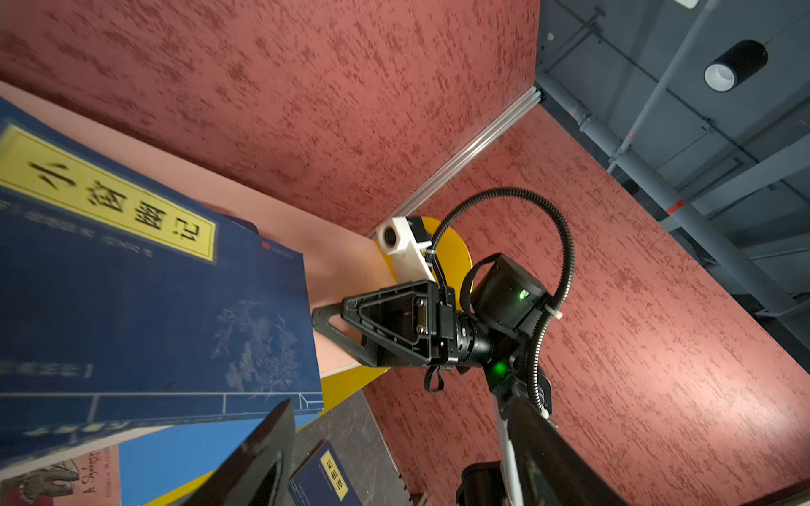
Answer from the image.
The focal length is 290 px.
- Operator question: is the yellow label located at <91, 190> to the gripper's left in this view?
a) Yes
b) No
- a
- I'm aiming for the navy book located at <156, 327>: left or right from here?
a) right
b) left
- b
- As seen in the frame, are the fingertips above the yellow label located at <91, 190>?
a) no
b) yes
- a
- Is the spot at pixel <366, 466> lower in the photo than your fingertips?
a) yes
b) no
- a
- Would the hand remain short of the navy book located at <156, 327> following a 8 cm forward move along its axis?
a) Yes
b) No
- b
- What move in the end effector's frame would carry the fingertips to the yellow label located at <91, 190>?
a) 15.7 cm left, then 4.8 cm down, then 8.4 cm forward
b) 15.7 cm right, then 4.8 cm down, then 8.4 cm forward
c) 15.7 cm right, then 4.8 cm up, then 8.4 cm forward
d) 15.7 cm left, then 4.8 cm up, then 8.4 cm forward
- d
